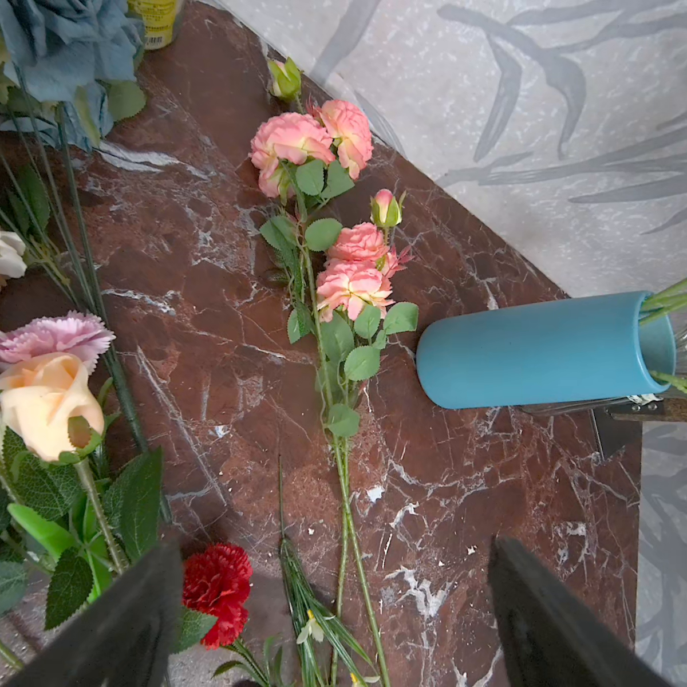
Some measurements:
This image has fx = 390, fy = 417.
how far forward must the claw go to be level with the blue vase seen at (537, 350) about 0.225 meters
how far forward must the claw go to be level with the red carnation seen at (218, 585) about 0.105 meters
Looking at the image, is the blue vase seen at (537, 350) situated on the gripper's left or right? right
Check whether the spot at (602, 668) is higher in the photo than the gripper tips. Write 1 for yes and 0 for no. 0
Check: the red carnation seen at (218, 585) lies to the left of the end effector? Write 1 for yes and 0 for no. 1
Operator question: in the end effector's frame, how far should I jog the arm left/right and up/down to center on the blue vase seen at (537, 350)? 0.171 meters to the right, 0.065 meters down
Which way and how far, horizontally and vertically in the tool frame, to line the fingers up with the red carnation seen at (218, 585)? 0.081 meters to the left, 0.176 meters down
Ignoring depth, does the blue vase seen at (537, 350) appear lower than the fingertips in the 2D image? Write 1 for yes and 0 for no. 0
